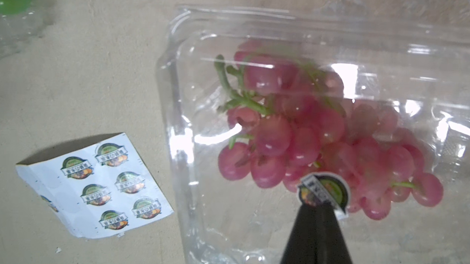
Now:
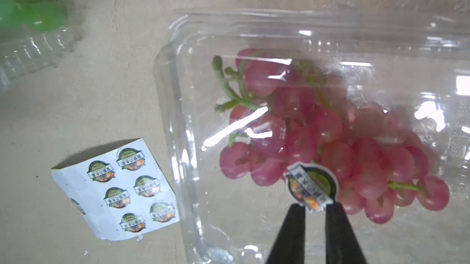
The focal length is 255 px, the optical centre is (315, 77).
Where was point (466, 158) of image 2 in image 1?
[458, 156]
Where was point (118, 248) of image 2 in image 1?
[97, 245]
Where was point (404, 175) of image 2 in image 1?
[403, 175]
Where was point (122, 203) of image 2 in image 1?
[102, 201]
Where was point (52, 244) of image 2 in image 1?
[18, 243]
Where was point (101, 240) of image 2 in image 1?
[76, 237]
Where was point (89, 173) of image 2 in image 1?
[64, 169]
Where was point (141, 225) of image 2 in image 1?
[124, 222]
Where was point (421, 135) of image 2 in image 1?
[418, 134]
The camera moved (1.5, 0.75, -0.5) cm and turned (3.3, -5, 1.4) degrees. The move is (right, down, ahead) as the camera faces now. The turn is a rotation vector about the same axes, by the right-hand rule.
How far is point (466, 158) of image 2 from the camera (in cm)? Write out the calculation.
Match in image 1: (458, 156)
Lens distortion: small, but non-square pixels can throw off triangulation
Estimated depth ≈ 16.3 cm
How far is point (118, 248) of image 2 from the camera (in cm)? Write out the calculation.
Match in image 1: (97, 245)
Lens distortion: small, but non-square pixels can throw off triangulation
Estimated depth ≈ 25.7 cm
